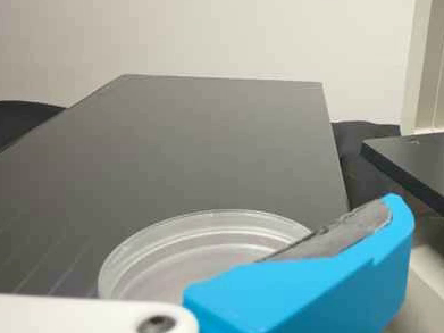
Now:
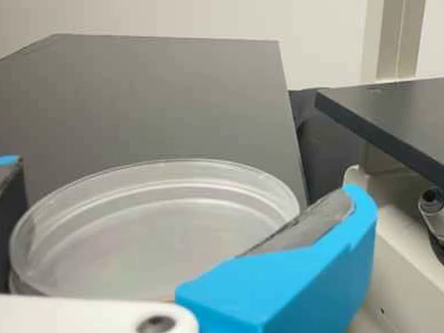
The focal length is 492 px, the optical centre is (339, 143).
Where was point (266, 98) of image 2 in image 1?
[315, 143]
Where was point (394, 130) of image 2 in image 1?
[433, 183]
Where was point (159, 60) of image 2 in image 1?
[218, 103]
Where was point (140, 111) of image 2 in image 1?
[207, 154]
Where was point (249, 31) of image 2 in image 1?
[291, 66]
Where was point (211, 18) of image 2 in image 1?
[257, 54]
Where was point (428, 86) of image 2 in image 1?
out of view
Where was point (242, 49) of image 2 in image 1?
[290, 91]
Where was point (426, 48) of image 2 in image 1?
out of view
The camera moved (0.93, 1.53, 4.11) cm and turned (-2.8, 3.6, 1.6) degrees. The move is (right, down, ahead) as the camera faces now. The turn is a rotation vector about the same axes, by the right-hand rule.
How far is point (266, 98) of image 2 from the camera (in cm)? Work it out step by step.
Same point in image 1: (315, 143)
Lens distortion: small
Corrected for the turn = (315, 143) rotated by (2.8, -3.6, -1.6) degrees = (284, 120)
Parallax in y = 120 − 98 = 22 px
Pixels from centre = 120 − 143 = -23 px
Depth = (focal length × move down − pixels from centre × move ahead) ÷ parallax = (492 × 1.53 − (-23) × 4.11) ÷ 22 = (752.76 − (-94.53)) ÷ 22 = 847.29 ÷ 22 = 38.5 cm
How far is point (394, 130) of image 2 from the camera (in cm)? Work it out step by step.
Same point in image 1: (433, 183)
Lens distortion: small
Corrected for the turn = (433, 183) rotated by (2.8, -3.6, -1.6) degrees = (402, 156)
Parallax in y = 156 − 130 = 26 px
Pixels from centre = 156 − 143 = 13 px
Depth = (focal length × move down − pixels from centre × move ahead) ÷ parallax = (492 × 1.53 − 13 × 4.11) ÷ 26 = (752.76 − 53.43) ÷ 26 = 699.33 ÷ 26 = 26.9 cm
